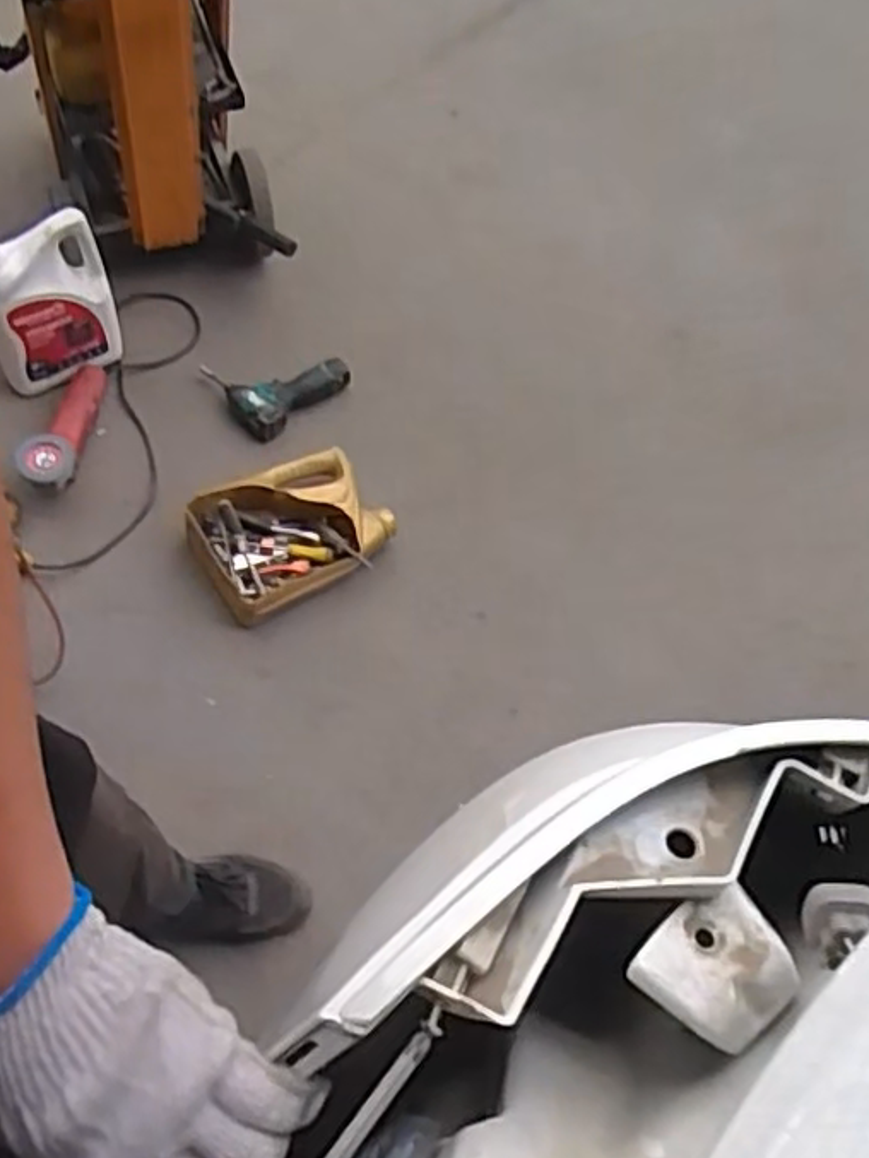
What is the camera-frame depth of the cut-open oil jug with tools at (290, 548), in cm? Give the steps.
Edges: (219, 598), (389, 510)
Real span across the line of sight ≈ 29.8 cm
Span in the image = √((389 − 219)² + (598 − 510)²) = 191 px
Focal length ≈ 980 px
Distance = focal length × real span ÷ span in the image = 980 × 29.8 ÷ 191 = 152.9 cm
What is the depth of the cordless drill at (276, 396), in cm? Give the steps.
Edges: (209, 382), (350, 370)
Real span across the line of sight ≈ 24.3 cm
Span in the image = √((350 − 209)² + (382 − 370)²) = 142 px
Distance = focal length × real span ÷ span in the image = 980 × 24.3 ÷ 142 = 167.7 cm
